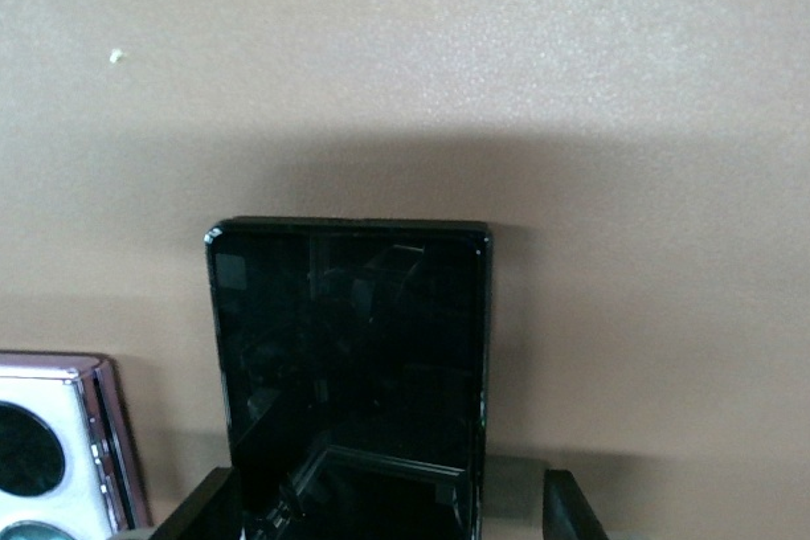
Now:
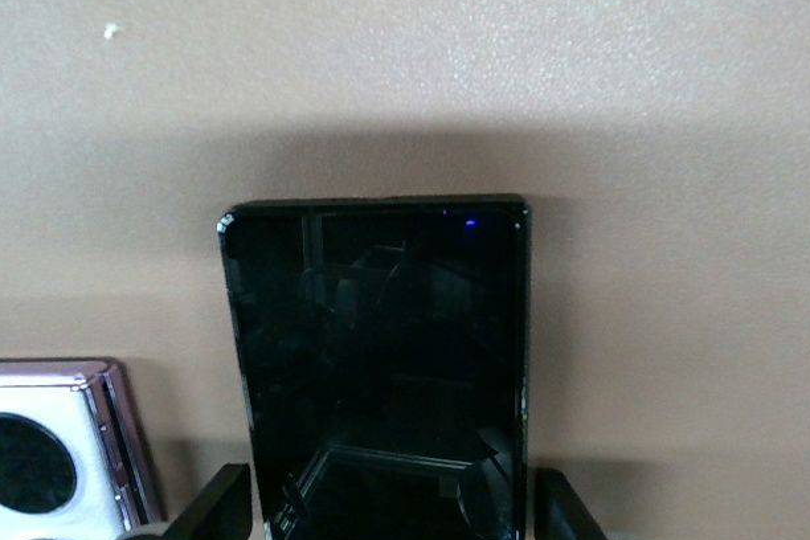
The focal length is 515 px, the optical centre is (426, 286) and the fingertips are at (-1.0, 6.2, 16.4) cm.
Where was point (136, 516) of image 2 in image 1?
[120, 505]
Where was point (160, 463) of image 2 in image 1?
[145, 454]
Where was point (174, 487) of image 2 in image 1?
[157, 477]
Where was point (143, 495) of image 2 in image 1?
[127, 484]
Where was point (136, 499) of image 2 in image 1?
[121, 488]
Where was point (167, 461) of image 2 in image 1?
[151, 452]
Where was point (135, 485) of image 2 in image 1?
[120, 474]
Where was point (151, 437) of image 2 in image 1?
[137, 429]
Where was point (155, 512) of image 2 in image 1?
[138, 501]
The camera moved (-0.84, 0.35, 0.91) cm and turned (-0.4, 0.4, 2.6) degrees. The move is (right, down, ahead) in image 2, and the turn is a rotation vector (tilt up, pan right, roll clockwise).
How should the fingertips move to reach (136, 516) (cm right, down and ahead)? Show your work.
Same point in image 1: (120, 505)
Lens distortion: small, but the parallax is too slight for a reliable depth
Depth by eye ≈ 14.6 cm
Right of the camera = (x - centre x) × depth / focal length = (136 - 426) × 14.6 / 515 = -8.2 cm
Down from the camera = (y - centre y) × depth / focal length = (516 - 286) × 14.6 / 515 = 6.5 cm
From the fingertips = (right, down, depth) - fingertips = (-8.2, 6.5, 14.6) - (-1.0, 6.2, 16.4) = (-7.2, 0.3, -1.8) cm
Would closing now pinch that exact spot? no
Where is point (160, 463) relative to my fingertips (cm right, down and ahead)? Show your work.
Same point in image 1: (145, 454)
Lens distortion: small, but the parallax is too slight for a reliable depth
Depth by eye ≈ 15.1 cm
Right of the camera = (x - centre x) × depth / focal length = (160 - 426) × 15.1 / 515 = -7.8 cm
Down from the camera = (y - centre y) × depth / focal length = (463 - 286) × 15.1 / 515 = 5.2 cm
From the fingertips = (right, down, depth) - fingertips = (-7.8, 5.2, 15.1) - (-1.0, 6.2, 16.4) = (-6.8, -1.0, -1.3) cm
Would closing now pinch that exact spot? no
